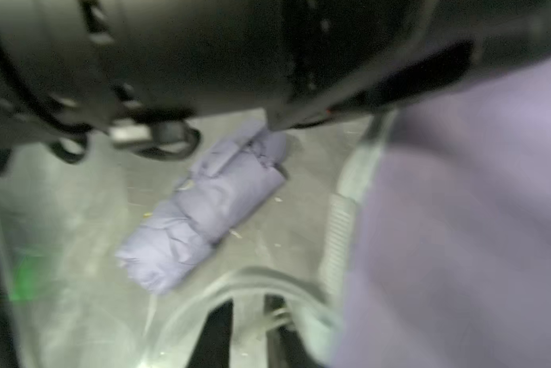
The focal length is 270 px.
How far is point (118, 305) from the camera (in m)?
0.23
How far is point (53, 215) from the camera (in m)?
0.28
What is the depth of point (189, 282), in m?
0.23
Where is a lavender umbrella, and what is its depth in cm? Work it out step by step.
Pixel: (203, 211)
Edge pixels: (185, 181), (231, 229)
Size in pixels = √((231 - 185)² + (229 - 181)²) = 66 px
True size ≈ 5.4 cm
Distance = focal length × true size / size in pixels = 270 × 5.4 / 66 = 22.1 cm
